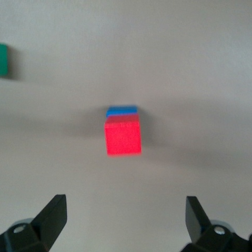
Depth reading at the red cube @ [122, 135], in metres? 0.286 metres.
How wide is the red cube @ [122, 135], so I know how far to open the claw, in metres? 0.049 metres.
